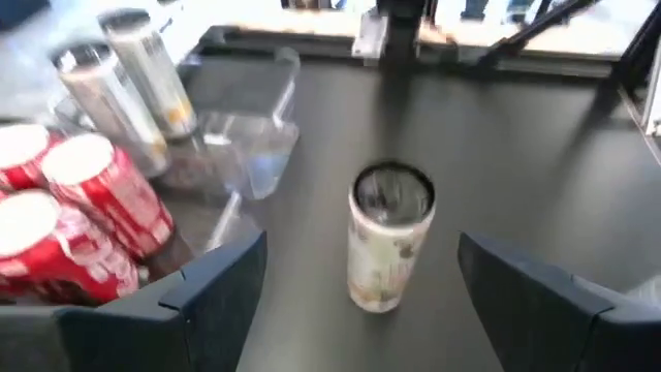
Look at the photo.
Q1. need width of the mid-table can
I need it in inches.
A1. 2.1 in

